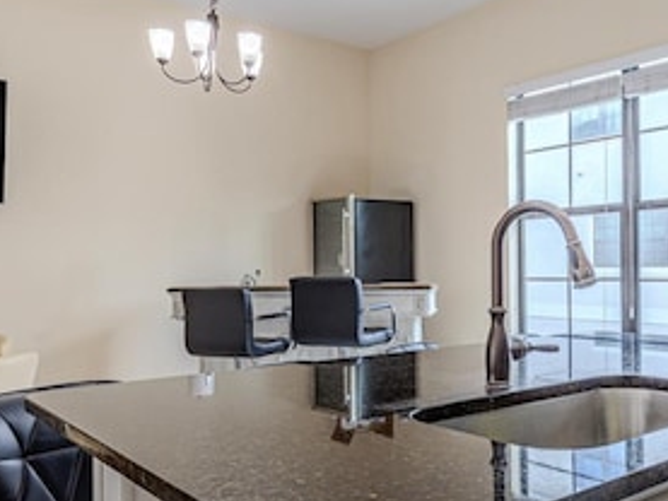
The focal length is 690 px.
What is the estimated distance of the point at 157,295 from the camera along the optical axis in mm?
4787

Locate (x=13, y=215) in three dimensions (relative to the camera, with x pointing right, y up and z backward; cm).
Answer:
(-180, 20, -436)

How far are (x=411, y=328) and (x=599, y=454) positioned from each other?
3.75 meters

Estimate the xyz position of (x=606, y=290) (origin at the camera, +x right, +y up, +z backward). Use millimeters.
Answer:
(1645, -239, -3933)

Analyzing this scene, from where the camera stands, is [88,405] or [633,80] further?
[633,80]

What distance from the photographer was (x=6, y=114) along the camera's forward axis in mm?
4333

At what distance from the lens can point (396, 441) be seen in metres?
1.00

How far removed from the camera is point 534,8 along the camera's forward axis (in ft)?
14.1

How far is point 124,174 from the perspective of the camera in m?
4.70

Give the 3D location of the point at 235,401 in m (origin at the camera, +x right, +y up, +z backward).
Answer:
(-0.18, -0.29, -1.37)

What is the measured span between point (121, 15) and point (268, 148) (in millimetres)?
1264

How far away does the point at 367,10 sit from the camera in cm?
487

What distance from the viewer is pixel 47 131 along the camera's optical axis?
4.47 m

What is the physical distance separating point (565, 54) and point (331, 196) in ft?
7.30

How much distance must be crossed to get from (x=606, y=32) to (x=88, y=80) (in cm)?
317

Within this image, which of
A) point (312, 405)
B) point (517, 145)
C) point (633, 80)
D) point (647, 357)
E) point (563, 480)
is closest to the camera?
point (563, 480)

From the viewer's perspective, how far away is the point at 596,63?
3840 mm

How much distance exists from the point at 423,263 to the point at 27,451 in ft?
12.0

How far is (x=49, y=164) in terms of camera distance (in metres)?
4.47

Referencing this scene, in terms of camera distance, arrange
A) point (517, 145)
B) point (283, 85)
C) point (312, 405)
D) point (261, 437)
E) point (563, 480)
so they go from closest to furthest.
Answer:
point (563, 480), point (261, 437), point (312, 405), point (517, 145), point (283, 85)

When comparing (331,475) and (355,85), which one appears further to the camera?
(355,85)

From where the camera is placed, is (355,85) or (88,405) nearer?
(88,405)

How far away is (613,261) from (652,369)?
2496 millimetres
